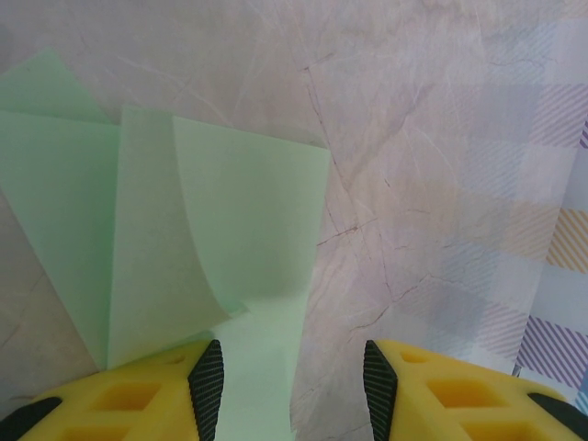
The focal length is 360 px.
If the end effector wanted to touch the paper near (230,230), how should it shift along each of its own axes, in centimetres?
1.5 centimetres to the left, 3.1 centimetres up and 1.1 centimetres forward.
